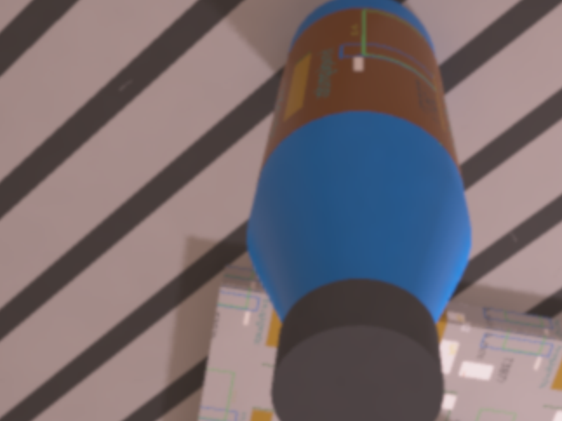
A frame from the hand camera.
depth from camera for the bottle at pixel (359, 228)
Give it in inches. It's roughly 6.3 inches from the lens.
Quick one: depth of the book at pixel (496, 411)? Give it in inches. Close to 13.3 inches.
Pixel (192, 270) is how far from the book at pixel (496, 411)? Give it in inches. I'd say 5.3 inches.
